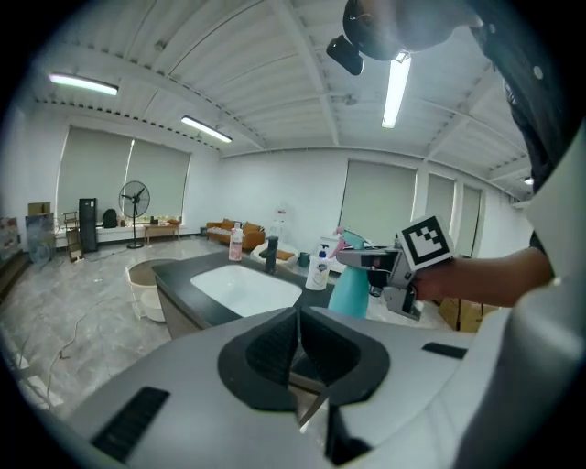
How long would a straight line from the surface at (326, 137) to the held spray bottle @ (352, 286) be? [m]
3.31 m
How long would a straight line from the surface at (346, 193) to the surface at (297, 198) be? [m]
1.13 m
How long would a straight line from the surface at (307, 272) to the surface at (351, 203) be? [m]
1.75 m
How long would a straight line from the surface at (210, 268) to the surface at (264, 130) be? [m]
3.28 m
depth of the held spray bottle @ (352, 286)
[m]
0.23 m
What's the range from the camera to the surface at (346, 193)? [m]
2.87 m
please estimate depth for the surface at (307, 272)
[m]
2.73 m
